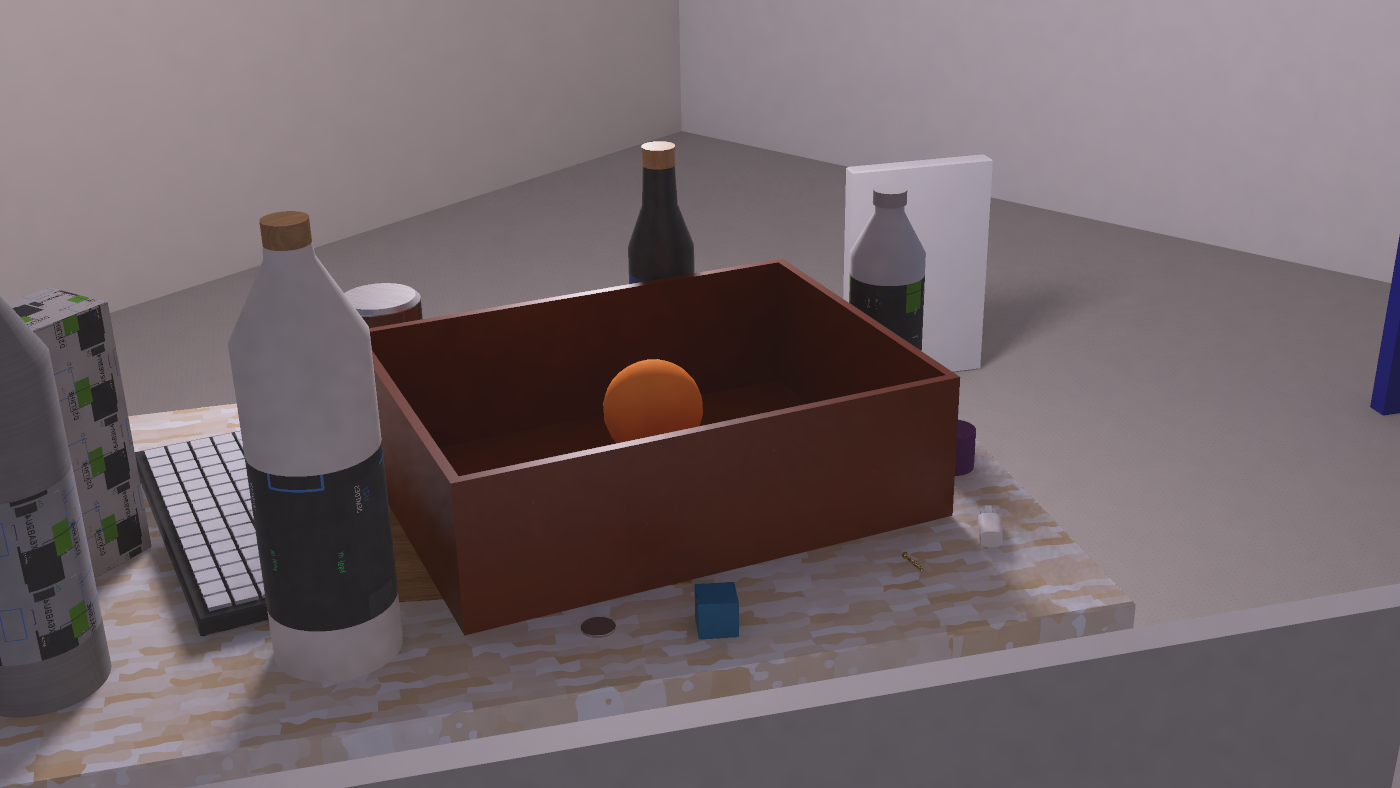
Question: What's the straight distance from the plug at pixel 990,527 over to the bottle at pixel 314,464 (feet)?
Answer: 1.7 feet

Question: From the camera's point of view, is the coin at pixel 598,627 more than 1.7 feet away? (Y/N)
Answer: Y

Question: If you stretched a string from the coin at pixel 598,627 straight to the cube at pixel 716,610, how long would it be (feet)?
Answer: 0.3 feet

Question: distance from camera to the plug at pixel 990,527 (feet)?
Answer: 4.0 feet

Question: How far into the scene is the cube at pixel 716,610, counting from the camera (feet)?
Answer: 3.6 feet

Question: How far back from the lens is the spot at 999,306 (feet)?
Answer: 13.6 feet

